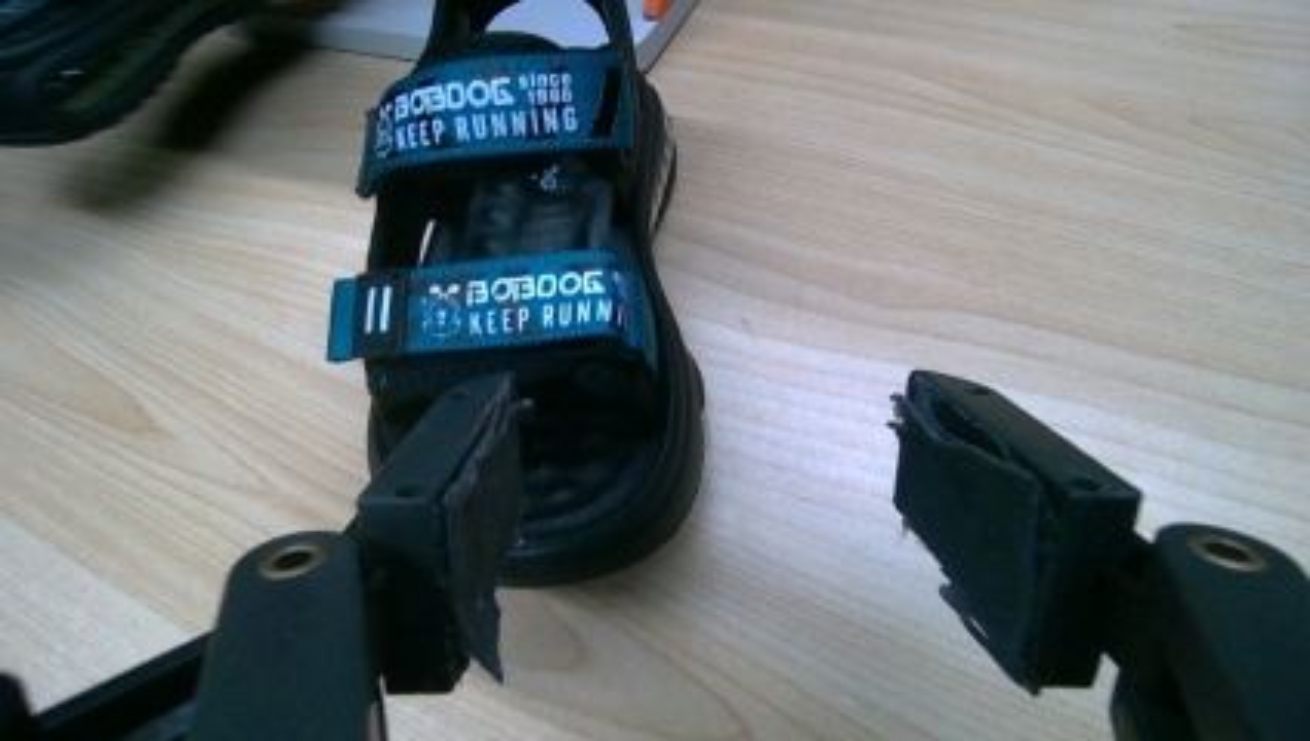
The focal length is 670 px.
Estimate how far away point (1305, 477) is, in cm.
15.9
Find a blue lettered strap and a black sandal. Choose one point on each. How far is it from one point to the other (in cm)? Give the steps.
Blue lettered strap: pixel (526, 103), depth ≈ 13.6 cm
Black sandal: pixel (520, 149), depth ≈ 13.9 cm
Gap in the image plane ≈ 0.9 cm
Depth gap = 13.9 - 13.6 = 0.3 cm
Total distance = √(gap in the image plane² + depth gap²) = √(0.9² + 0.3²) = 0.9 cm
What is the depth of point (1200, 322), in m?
0.185
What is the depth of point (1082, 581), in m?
0.070
